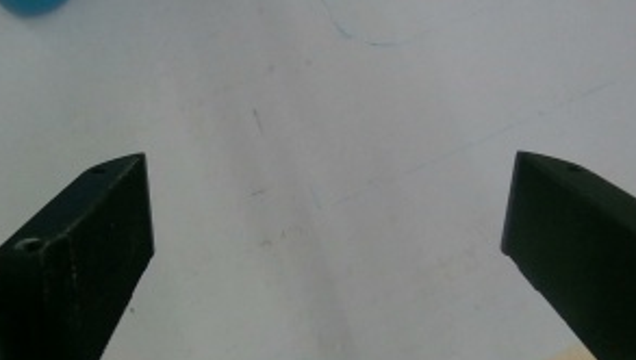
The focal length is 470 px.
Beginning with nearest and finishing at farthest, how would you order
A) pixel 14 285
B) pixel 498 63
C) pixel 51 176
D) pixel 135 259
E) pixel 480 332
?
pixel 14 285
pixel 135 259
pixel 51 176
pixel 480 332
pixel 498 63

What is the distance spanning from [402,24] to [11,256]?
26.0cm

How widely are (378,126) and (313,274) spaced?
90mm

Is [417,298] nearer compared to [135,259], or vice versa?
[135,259]

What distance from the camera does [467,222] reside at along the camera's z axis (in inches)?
10.73

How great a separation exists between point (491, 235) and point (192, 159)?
0.17 m

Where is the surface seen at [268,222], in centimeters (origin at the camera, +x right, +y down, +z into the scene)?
(-2.7, 2.3, 25.5)

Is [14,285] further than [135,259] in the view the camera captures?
No

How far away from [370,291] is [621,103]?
194mm

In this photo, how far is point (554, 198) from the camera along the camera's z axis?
0.294ft

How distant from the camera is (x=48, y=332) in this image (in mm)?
64

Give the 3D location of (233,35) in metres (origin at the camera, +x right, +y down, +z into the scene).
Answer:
(-0.049, -0.083, 0.264)

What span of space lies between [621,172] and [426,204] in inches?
4.83

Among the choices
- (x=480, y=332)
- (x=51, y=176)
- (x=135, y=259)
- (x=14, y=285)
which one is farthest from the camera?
(x=480, y=332)

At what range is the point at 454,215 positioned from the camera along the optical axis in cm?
27.2

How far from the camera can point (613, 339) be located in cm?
7.9

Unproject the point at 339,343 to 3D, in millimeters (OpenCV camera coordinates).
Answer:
(11, 86, 253)

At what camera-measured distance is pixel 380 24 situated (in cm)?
27.9

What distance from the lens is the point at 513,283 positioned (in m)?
0.27

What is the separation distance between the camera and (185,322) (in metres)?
0.24

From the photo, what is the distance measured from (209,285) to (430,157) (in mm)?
141

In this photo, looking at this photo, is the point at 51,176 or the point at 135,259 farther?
the point at 51,176

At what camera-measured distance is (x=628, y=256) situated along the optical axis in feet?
0.24
